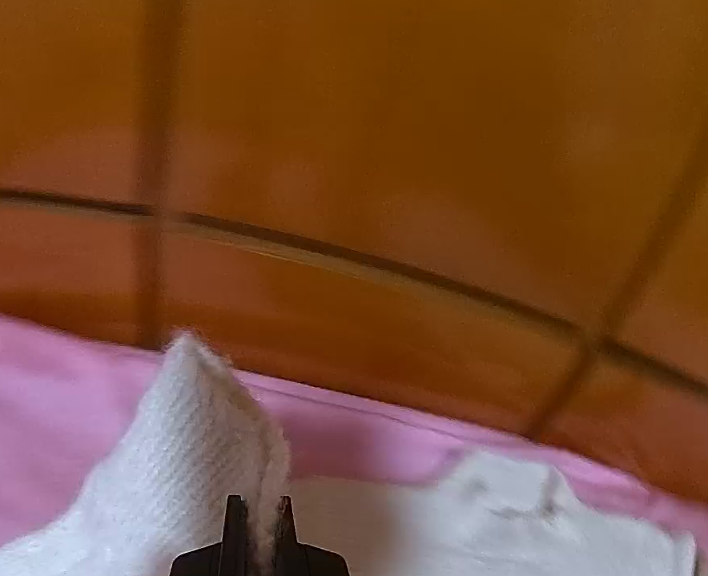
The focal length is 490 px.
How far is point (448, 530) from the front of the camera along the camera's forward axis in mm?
339

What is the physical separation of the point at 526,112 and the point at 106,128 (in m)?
0.297

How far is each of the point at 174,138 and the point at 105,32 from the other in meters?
0.098

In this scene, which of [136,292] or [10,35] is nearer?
[10,35]

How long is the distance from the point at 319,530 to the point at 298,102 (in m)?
0.296

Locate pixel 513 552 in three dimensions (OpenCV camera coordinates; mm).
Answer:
(135, 198, 336)

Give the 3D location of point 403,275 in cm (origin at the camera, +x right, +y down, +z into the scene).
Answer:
(3.9, -1.1, 39.0)

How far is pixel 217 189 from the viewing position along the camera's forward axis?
0.354 meters

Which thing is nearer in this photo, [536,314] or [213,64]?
[213,64]

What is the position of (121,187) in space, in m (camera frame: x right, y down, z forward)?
(-0.175, -0.085, 0.350)

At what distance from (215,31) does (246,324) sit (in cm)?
24.0

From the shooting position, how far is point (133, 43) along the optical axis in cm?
29.2

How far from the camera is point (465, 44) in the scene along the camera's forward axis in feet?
0.968

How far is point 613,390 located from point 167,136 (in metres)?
0.448

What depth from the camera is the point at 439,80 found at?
1.016ft

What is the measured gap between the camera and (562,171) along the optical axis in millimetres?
331

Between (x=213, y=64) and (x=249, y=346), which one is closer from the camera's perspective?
(x=213, y=64)

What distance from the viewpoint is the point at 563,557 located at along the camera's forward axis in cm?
34.3

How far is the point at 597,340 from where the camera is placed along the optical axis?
15.96 inches

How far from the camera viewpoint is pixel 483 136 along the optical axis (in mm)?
326

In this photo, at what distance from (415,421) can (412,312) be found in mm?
95
